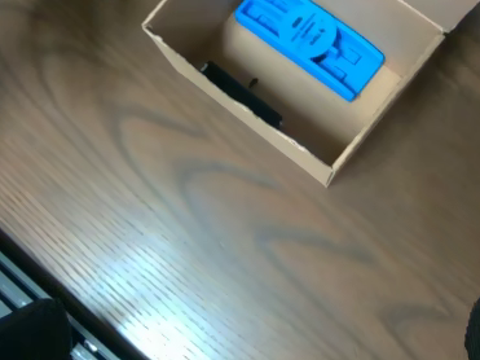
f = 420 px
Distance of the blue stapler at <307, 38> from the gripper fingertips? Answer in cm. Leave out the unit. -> 33.9
